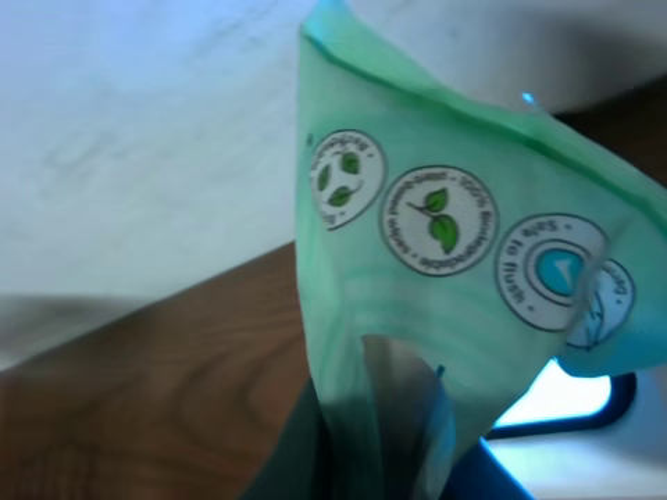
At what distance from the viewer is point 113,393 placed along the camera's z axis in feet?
1.458

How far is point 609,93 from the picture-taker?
203mm

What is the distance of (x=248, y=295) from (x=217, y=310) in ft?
0.125

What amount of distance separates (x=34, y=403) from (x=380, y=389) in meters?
0.647

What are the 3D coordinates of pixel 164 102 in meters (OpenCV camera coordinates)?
(-0.079, -0.070, 0.217)

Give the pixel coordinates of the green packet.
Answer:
[480, 250]

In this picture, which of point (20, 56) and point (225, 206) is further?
point (225, 206)

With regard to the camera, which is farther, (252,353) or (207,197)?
(252,353)

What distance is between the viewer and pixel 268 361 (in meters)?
0.311

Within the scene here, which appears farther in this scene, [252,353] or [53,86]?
[252,353]

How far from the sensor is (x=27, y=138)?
0.238 metres

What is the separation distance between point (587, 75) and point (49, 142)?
0.869ft

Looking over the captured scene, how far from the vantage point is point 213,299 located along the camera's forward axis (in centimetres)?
37.8

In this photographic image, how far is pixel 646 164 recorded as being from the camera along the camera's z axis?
0.187m

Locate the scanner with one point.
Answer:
[645,445]

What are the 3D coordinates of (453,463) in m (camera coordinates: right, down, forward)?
(0.017, 0.030, 0.063)

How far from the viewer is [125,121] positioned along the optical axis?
8.98 inches

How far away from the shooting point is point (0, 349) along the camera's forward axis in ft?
1.909
